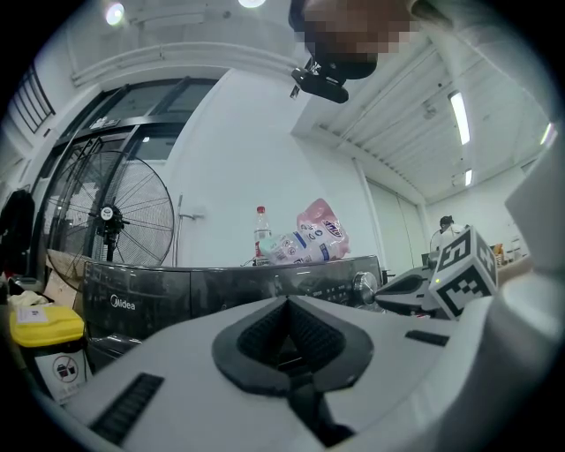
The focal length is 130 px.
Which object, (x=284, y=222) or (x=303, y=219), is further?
(x=284, y=222)

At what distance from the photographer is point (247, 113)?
4.160ft

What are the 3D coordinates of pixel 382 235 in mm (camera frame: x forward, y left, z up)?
(1880, -1619, -138)

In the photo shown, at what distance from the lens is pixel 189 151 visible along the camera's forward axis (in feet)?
3.019

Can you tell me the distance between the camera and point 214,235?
34.00 inches

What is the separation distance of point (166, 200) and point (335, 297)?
3.672 ft

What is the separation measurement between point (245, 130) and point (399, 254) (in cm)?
309.6

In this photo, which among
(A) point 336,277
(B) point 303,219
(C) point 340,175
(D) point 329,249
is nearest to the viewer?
(A) point 336,277

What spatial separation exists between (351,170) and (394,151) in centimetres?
126.7

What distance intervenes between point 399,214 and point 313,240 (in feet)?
10.446

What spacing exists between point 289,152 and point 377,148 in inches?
71.17

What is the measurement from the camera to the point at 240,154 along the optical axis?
43.17 inches

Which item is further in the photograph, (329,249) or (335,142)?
(335,142)

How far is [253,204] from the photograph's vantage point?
103.0 cm

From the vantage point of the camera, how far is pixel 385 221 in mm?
2013

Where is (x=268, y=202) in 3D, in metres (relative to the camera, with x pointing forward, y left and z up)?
(1.082, 0.121, 0.201)

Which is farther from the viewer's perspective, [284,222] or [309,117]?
[309,117]

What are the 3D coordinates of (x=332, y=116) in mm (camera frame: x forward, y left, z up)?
(1438, -660, 1489)

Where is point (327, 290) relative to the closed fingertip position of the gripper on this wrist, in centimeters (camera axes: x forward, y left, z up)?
(6.9, -5.6, -4.1)

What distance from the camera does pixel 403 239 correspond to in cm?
217.7

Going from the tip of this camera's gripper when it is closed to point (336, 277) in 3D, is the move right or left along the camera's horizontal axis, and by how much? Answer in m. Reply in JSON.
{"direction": "right", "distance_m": 0.084}

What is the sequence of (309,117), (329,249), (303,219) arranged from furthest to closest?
(309,117), (303,219), (329,249)

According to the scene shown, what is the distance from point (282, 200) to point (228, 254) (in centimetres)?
62.4

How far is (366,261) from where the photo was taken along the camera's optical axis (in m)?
0.262

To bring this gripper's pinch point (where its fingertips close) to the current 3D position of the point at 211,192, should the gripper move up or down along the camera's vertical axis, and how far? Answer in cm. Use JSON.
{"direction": "up", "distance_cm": 31.9}

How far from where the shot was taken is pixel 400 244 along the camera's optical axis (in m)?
2.092

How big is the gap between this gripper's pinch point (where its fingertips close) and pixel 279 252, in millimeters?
218
